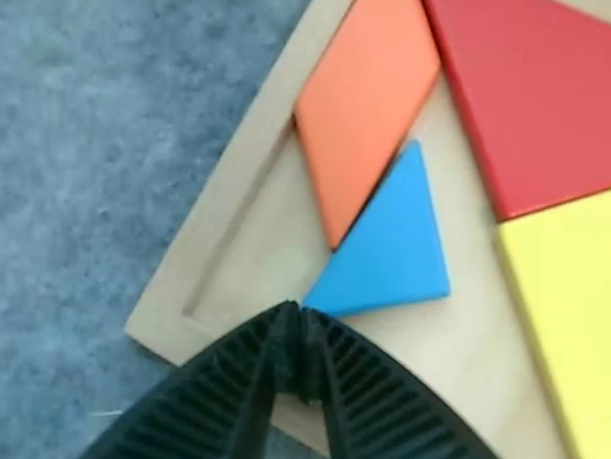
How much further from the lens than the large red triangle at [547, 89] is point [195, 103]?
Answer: 2.4 cm
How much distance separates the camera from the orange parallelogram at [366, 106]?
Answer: 12.5 cm
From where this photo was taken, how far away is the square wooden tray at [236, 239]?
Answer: 13.3 cm
